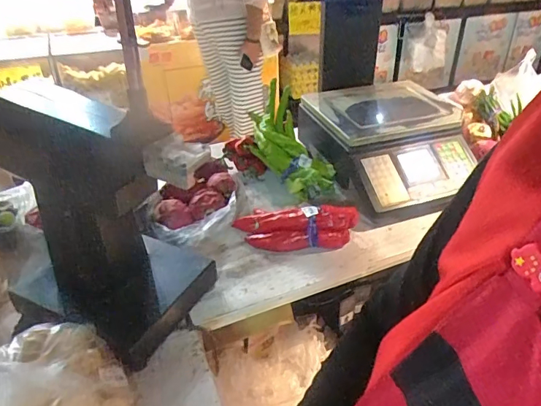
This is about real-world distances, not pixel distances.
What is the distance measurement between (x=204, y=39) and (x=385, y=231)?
1.548 metres

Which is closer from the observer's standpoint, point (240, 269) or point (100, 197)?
point (100, 197)

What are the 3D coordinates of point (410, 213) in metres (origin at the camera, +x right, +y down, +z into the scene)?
(0.303, 0.023, 0.944)

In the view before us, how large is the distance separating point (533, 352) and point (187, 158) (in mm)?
419

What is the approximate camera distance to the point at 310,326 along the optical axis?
1030mm

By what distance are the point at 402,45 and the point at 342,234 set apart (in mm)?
2073

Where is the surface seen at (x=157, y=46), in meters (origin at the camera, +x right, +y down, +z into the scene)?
(-0.563, -0.783, 2.272)

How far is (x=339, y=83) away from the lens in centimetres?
122.4

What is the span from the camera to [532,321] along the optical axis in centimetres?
18.8

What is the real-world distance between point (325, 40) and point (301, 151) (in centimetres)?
29.5

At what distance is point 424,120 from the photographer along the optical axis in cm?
101.5

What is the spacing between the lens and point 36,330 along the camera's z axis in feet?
2.082

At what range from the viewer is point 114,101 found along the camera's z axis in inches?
104.44

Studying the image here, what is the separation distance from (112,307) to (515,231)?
66.5 centimetres

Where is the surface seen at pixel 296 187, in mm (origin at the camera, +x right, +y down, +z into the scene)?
(57, -35, 983)

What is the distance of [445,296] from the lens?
231 millimetres

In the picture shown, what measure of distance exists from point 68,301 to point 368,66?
0.968 m

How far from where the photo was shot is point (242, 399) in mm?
843

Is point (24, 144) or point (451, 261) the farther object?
point (24, 144)

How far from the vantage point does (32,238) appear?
886 millimetres

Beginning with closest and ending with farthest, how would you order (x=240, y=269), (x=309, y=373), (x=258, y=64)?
1. (x=240, y=269)
2. (x=309, y=373)
3. (x=258, y=64)

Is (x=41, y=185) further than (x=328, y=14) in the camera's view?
No

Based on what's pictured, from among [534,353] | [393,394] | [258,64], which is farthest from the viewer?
[258,64]
